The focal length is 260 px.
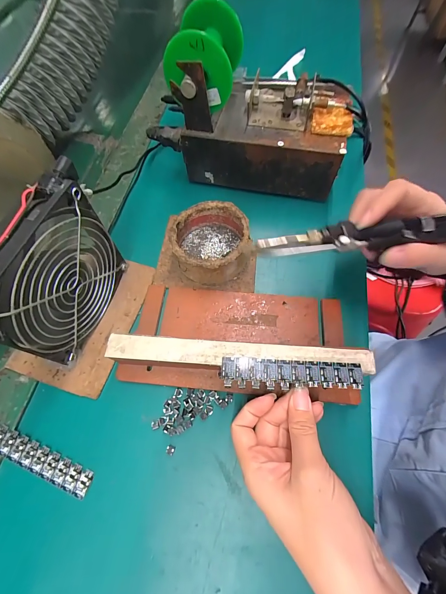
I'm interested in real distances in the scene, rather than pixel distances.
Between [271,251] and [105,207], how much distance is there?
247mm

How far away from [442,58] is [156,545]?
287.3 cm

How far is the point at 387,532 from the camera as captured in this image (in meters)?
0.24

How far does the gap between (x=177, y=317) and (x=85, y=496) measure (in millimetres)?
163

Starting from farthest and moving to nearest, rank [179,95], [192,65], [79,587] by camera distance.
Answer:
[179,95], [192,65], [79,587]

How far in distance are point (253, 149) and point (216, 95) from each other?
63 mm

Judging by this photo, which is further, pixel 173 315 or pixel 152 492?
pixel 173 315

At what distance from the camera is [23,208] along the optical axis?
0.577 feet

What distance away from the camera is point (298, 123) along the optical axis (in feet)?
0.94

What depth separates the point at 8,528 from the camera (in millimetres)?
204

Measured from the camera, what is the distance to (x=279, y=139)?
0.28 metres

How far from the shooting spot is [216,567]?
0.19m

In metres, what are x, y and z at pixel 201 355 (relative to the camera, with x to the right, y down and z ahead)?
(-0.018, 0.048, 0.219)

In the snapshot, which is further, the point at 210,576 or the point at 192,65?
the point at 192,65

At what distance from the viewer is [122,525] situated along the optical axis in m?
0.20

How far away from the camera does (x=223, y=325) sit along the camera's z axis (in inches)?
10.35

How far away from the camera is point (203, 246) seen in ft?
1.00

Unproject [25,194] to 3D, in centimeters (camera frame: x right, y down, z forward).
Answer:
(-13.5, -7.0, 18.0)

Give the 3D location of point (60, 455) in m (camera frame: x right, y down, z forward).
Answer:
(-0.138, 0.135, 0.224)

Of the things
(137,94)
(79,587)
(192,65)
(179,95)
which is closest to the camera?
(79,587)

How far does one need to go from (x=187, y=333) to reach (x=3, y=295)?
0.472 feet

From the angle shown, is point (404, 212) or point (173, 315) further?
point (173, 315)

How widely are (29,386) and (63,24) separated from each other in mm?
426
